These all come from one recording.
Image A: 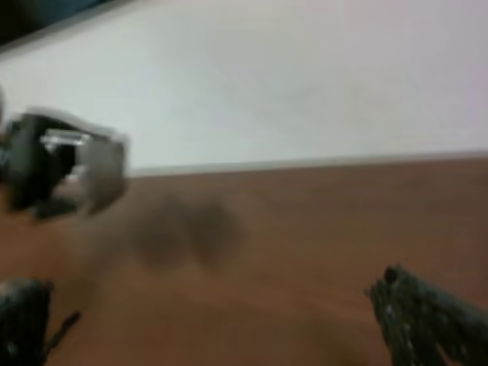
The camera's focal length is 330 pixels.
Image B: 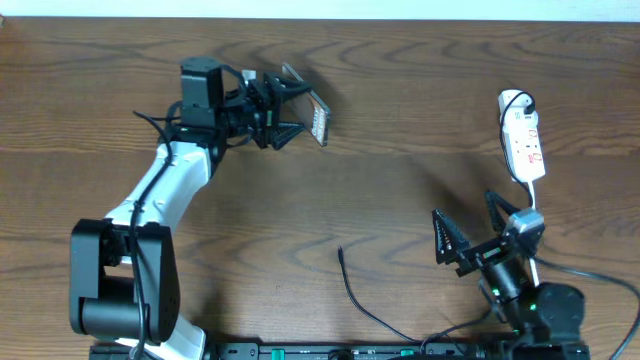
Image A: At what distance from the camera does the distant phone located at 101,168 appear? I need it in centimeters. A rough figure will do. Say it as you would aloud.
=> Thirty-five centimetres.
